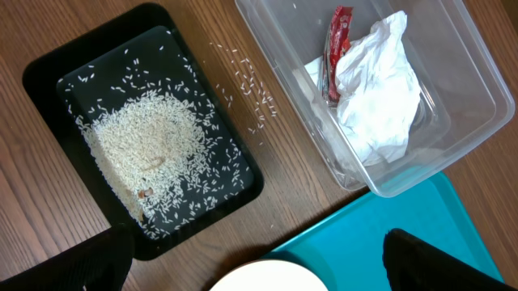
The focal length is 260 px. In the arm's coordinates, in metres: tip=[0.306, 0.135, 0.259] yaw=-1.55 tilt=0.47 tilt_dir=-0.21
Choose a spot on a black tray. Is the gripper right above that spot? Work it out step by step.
Black tray: pixel (94, 49)
Where the gripper would land: (237, 172)
Error right in the image ≈ -0.184 m
Error up in the image ≈ 0.157 m
Image right, in the arm's axes = (cos(yaw), sin(yaw)) = (cos(-1.55), sin(-1.55)) = (0.021, -1.000)
Image up, in the arm's axes = (-sin(yaw), cos(yaw)) = (1.000, 0.021)
Move = error right · image right + error up · image up = -0.184 · (0.021, -1.000) + 0.157 · (1.000, 0.021) = (0.153, 0.187) m
Target = tip + move = (0.306, 0.135) + (0.153, 0.187) = (0.459, 0.322) m
Distance to move = √(0.153² + 0.187²) = 0.242 m
Lined up (within 0.02 m)? 0.242 ≥ 0.02, so no
